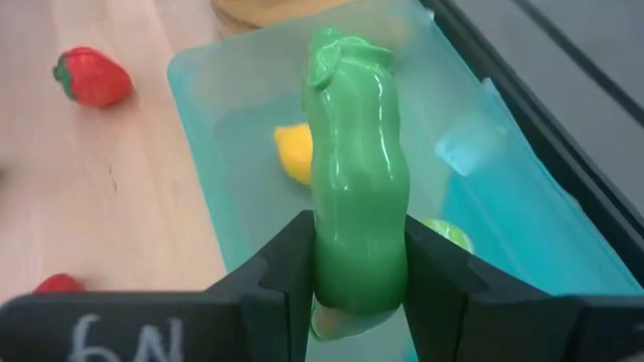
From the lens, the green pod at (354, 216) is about 8.4 centimeters away.
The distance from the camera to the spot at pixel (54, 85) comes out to 28.6 centimeters.
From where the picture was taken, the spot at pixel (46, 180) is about 25.0 centimeters away.
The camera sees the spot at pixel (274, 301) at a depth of 5.6 centimeters.
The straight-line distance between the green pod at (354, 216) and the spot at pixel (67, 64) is 27.3 centimeters.
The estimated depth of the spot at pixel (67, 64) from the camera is 24.4 centimeters.
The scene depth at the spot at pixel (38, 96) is 28.1 centimeters.
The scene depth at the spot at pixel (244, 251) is 23.2 centimeters.
